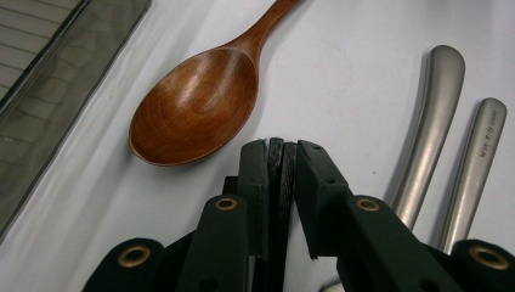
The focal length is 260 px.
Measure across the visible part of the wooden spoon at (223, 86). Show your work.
Real size ≈ 3.7 cm
Edge pixels: (197, 53), (248, 117)
Apparent size = √((248 - 197)² + (117 - 53)²) = 82 px
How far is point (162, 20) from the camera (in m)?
0.143
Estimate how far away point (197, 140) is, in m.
0.104
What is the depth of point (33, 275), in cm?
9.6
